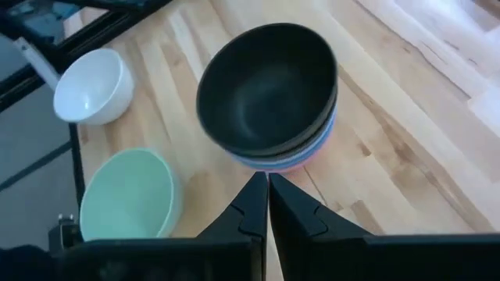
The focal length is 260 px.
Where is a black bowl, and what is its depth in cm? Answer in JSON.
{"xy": [266, 86], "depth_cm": 31.1}
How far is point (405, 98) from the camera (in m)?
0.35
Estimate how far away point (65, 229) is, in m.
0.39
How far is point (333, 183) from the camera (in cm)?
34.4
